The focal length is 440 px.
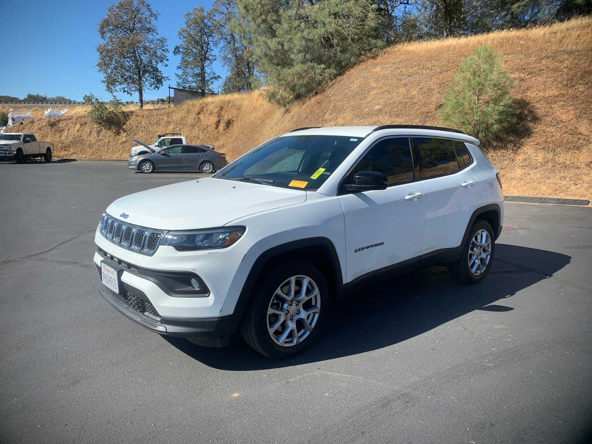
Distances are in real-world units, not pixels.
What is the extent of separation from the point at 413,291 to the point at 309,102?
22.1 m

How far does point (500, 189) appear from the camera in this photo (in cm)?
552

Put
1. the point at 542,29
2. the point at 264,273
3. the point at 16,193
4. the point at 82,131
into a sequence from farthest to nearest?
1. the point at 82,131
2. the point at 542,29
3. the point at 16,193
4. the point at 264,273

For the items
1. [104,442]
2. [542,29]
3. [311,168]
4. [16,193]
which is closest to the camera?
[104,442]

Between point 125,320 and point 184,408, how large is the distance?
1.66 meters

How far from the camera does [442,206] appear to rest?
14.9 ft

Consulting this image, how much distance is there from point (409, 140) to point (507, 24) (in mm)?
33392

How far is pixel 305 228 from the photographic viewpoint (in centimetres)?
337

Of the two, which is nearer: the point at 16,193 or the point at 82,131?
the point at 16,193

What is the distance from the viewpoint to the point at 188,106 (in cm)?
3959

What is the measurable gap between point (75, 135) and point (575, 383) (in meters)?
41.8

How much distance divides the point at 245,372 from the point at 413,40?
30.8m

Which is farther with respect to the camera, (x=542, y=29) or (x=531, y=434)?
(x=542, y=29)

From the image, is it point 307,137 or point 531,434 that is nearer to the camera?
point 531,434

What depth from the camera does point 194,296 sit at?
3.04 meters

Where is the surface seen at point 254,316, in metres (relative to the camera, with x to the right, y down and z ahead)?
(-0.30, 0.69, 3.19)

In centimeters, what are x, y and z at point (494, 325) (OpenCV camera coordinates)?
(190, 100, 418)

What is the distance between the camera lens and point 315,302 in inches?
142

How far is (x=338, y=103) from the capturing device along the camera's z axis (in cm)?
2330

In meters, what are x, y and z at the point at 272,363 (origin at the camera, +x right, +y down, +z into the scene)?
(-0.18, 1.13, 3.47)

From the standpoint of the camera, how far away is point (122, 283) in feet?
10.9

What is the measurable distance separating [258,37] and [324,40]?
440cm

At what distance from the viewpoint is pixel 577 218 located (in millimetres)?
9914
